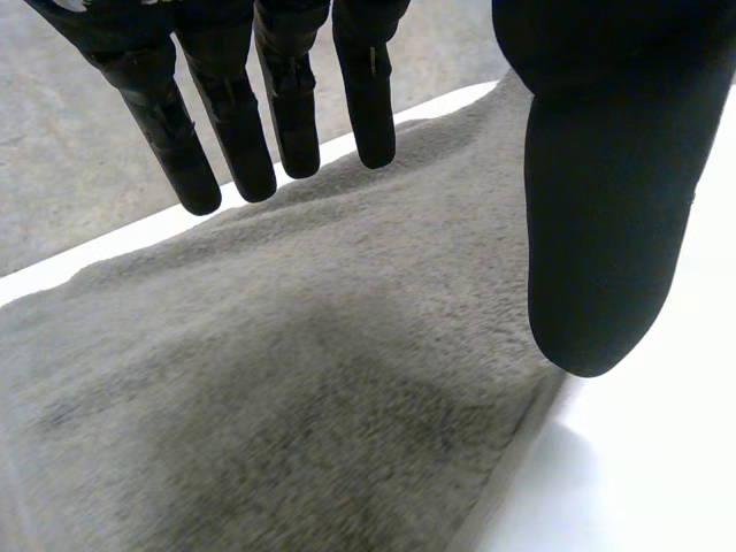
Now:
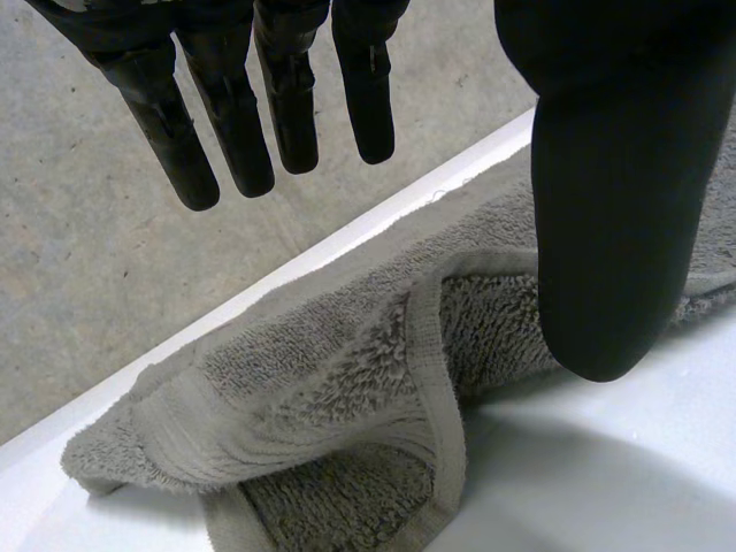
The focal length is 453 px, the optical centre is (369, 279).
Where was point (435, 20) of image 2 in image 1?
out of view
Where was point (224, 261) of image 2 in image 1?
[103, 195]
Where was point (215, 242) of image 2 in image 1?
[94, 174]
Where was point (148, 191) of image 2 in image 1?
[20, 107]
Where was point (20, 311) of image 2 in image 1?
out of view
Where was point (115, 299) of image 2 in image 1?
out of view
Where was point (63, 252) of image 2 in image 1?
out of view
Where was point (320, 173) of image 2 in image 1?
hidden
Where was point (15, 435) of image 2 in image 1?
out of view
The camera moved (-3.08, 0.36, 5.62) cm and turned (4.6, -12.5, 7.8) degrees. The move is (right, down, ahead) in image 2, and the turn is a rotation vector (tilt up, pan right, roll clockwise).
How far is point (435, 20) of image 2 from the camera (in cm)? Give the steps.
Match in image 1: out of view, so can't triangulate
Depth by eye ~ 76.3 cm
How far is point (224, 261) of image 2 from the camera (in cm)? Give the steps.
Match in image 1: (103, 195)
Lens distortion: small
Corrected for the turn = (103, 195) rotated by (-4.6, 12.5, -7.8) degrees = (218, 265)
Shift in x = 218 - 224 = -6 px, too small to triangulate
Depth by eye ~ 62.5 cm
